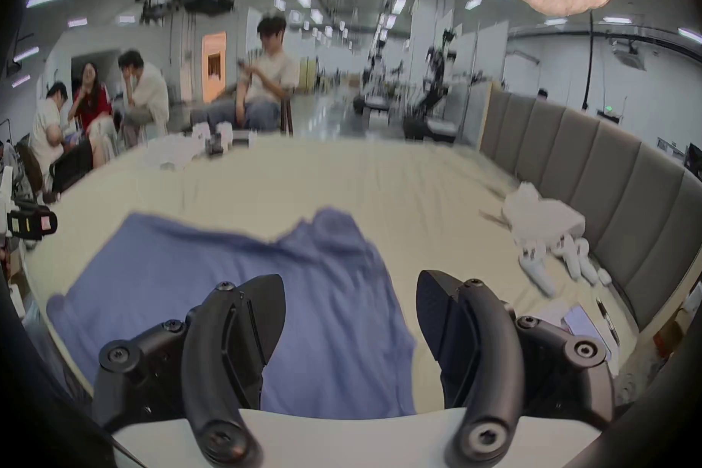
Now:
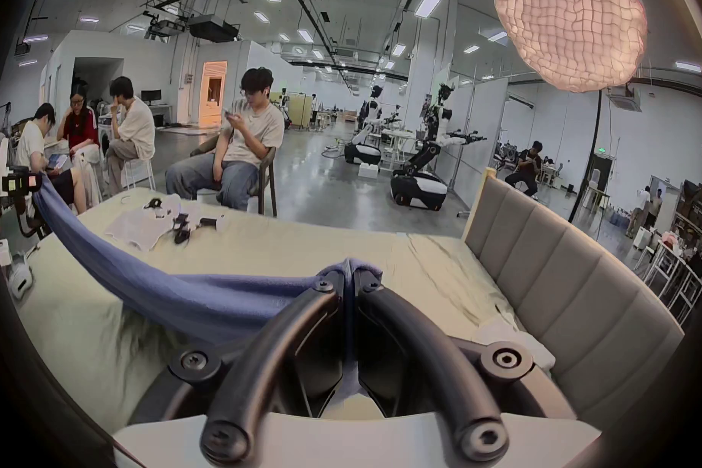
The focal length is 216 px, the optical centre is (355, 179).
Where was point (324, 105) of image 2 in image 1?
[326, 71]
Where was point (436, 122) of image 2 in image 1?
[441, 64]
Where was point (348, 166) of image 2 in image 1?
[358, 119]
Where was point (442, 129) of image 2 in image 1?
[448, 70]
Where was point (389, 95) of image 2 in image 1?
[392, 53]
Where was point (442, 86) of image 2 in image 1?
[446, 32]
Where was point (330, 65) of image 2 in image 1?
[330, 27]
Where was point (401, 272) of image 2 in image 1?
[425, 165]
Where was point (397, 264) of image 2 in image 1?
[419, 161]
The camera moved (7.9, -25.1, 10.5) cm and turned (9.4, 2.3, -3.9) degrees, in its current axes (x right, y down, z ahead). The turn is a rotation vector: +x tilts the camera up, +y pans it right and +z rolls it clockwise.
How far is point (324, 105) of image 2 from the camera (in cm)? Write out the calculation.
Match in image 1: (326, 71)
Lens distortion: too large to triangulate
Depth: about 714.6 cm
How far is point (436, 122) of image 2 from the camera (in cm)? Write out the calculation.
Match in image 1: (441, 64)
Lens distortion: too large to triangulate
Depth: about 233.1 cm
